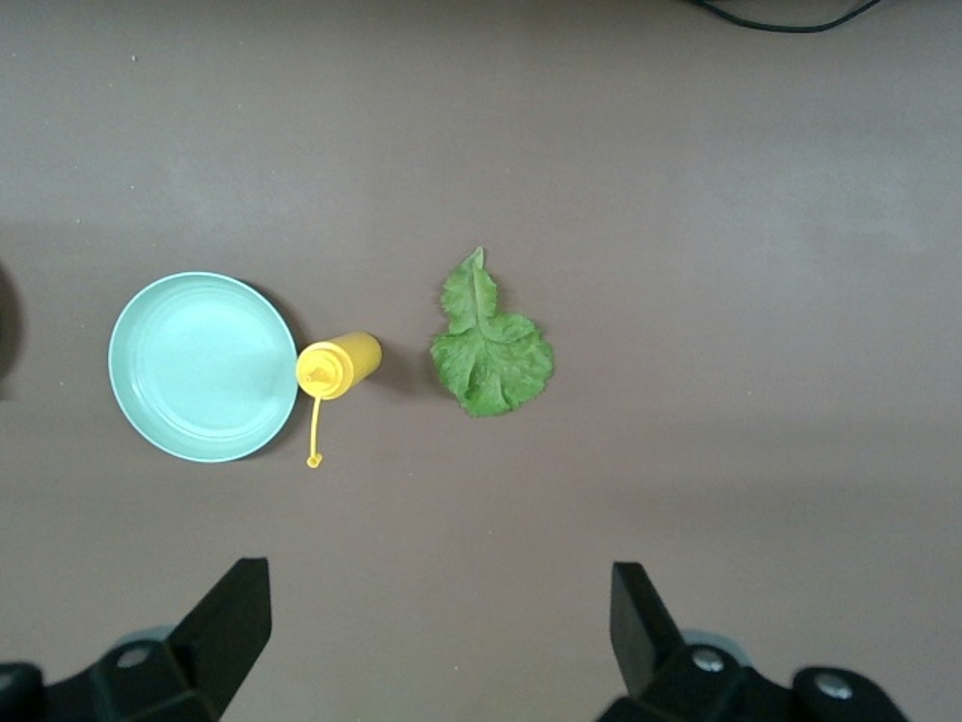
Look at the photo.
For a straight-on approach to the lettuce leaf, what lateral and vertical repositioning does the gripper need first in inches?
0.9 to the right, then 0.6 up
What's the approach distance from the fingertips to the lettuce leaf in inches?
17.4
